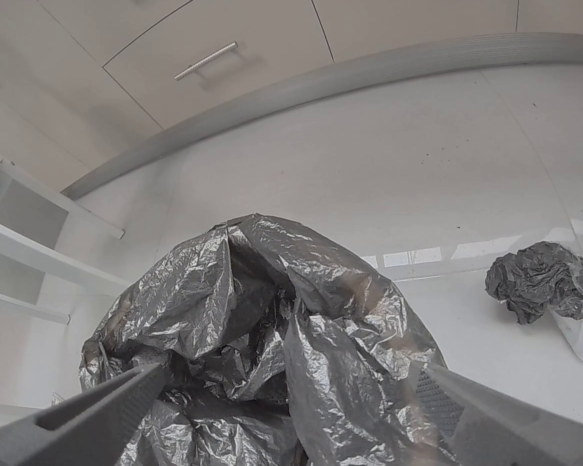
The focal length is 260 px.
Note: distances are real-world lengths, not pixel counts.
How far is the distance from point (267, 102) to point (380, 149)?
1.033 feet

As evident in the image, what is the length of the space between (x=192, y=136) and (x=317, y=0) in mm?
504

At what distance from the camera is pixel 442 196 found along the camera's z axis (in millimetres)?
381

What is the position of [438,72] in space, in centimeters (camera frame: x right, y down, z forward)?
(34.0, -36.8, 49.4)

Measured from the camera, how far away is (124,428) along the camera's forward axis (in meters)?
0.06

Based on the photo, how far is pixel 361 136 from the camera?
495 mm

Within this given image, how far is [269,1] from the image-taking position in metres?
0.35

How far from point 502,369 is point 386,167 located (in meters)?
0.36

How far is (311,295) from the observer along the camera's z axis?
0.12 m

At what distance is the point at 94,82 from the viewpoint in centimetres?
46.3

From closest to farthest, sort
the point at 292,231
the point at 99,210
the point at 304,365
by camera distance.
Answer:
1. the point at 304,365
2. the point at 292,231
3. the point at 99,210

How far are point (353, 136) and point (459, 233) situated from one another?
279 mm

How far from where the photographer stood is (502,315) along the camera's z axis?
0.28 metres

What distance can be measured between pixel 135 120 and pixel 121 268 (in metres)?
0.40

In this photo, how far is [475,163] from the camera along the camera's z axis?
380 mm

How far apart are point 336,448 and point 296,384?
3.2 centimetres

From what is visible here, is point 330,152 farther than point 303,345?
Yes

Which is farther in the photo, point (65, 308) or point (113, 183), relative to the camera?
point (113, 183)

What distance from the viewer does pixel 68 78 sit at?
439 mm

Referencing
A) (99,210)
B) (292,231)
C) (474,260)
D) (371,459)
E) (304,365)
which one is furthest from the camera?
(99,210)

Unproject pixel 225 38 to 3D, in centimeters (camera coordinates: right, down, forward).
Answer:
(-12.3, -37.3, 41.5)

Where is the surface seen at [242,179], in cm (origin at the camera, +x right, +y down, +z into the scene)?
(-10.8, -12.0, 56.9)

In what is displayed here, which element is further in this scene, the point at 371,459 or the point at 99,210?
the point at 99,210
